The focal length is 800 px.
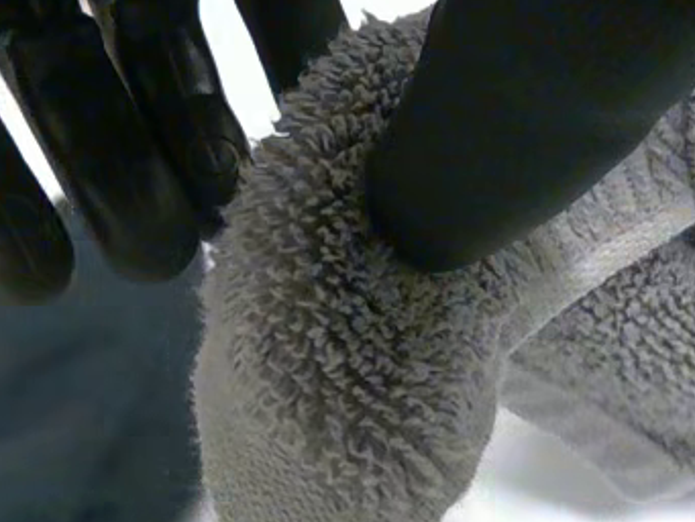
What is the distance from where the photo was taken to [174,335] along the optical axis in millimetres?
353

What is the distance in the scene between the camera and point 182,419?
1.022 feet

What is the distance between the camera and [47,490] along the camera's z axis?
26.7cm

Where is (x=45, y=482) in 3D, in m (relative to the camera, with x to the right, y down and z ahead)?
(-0.106, 0.078, 0.270)

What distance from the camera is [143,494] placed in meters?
0.28

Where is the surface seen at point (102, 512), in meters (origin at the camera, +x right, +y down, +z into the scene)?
(-0.085, 0.088, 0.268)

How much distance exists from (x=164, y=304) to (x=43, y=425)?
95mm

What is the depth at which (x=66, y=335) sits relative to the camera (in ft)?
1.13

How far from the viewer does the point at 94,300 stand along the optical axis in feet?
1.23

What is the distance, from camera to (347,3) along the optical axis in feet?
1.67

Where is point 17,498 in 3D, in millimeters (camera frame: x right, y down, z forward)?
(-115, 83, 265)

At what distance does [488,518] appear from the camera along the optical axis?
26.1cm

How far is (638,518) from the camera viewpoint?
246mm
